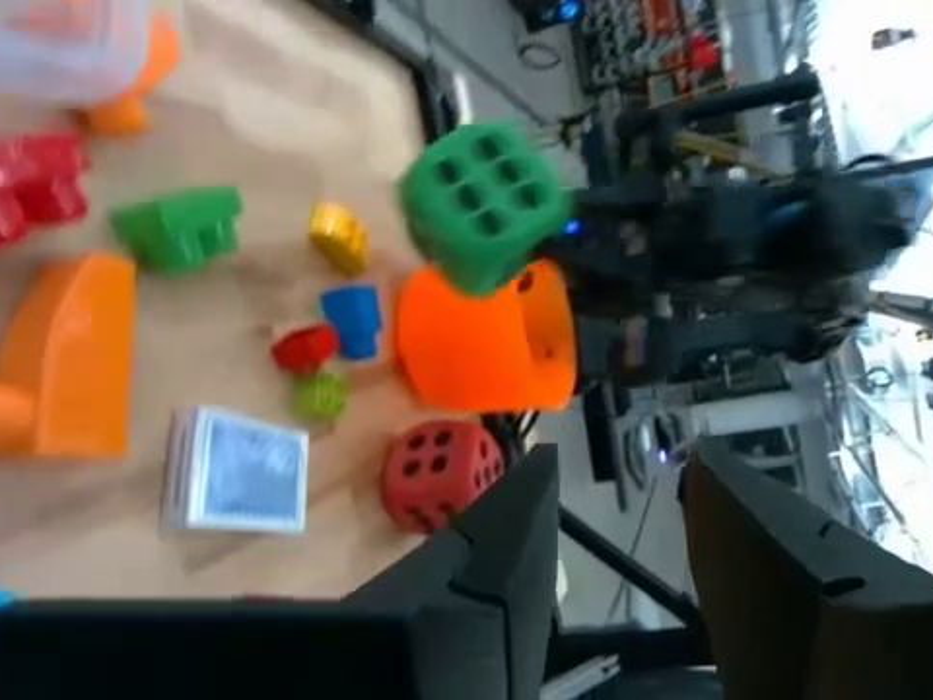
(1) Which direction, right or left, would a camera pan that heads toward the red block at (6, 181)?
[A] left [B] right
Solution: A
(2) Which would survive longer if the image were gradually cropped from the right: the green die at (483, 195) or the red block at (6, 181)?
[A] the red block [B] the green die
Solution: A
